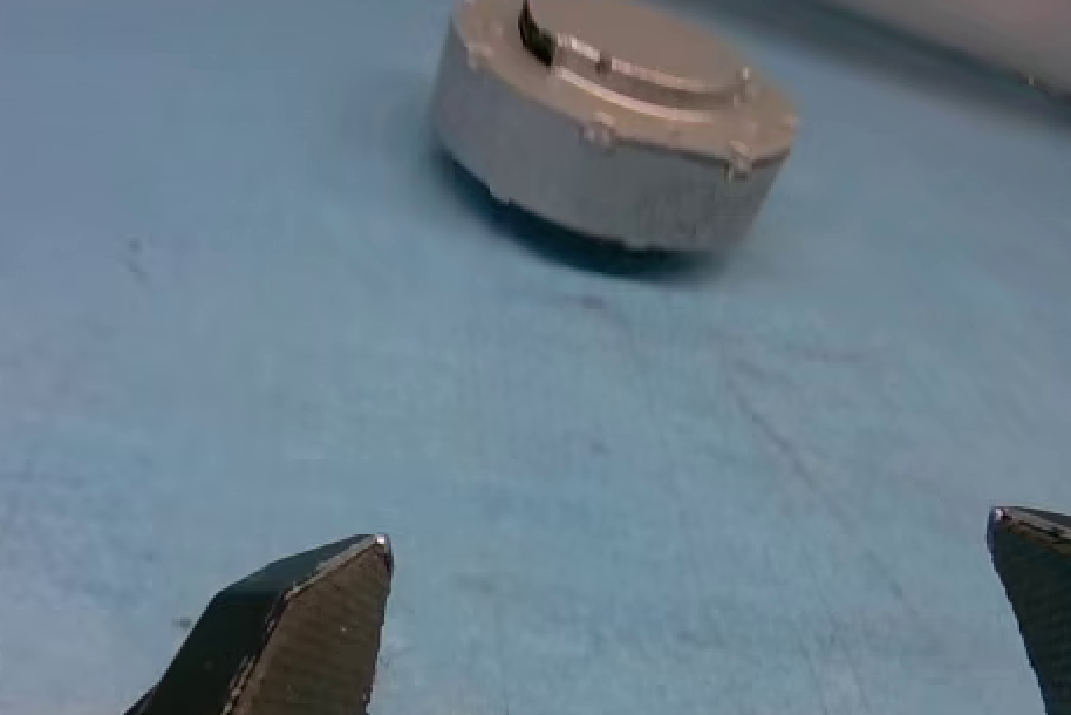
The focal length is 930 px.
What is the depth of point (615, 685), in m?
0.143
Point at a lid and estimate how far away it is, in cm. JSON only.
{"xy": [640, 45], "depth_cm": 22.5}
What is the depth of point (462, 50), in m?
0.214
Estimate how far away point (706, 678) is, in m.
0.150
